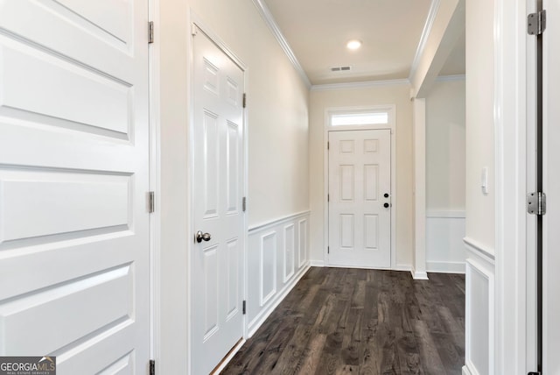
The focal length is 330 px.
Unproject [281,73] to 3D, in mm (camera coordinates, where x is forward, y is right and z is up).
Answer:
(3703, 15, 1280)

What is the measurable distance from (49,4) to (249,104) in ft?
5.84

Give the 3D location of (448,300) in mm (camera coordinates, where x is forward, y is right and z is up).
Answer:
(3568, 1820, -1224)

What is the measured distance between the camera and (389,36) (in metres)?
3.56

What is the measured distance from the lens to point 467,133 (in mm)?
2004

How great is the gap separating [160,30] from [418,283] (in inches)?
161

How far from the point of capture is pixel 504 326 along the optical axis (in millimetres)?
1457

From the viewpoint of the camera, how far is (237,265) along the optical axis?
96.4 inches

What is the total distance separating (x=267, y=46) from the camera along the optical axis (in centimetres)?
319

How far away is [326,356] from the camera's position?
2.36m

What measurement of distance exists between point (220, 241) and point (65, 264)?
46.5 inches

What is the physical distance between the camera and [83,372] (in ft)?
3.67

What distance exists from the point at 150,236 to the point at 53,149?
1.86ft

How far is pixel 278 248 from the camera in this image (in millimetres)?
3553

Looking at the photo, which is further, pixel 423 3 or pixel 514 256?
pixel 423 3

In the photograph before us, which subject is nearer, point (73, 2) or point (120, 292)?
point (73, 2)

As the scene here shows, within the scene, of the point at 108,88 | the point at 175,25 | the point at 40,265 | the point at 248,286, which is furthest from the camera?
the point at 248,286

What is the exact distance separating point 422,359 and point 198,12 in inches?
105

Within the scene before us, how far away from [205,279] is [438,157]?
4.06 meters

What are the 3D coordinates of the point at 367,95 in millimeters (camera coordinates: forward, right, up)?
(5098, 1357, 1411)

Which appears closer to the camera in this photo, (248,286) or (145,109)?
(145,109)

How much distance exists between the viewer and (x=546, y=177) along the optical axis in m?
1.37

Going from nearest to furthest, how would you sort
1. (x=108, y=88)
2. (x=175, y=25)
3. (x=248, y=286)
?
(x=108, y=88) → (x=175, y=25) → (x=248, y=286)
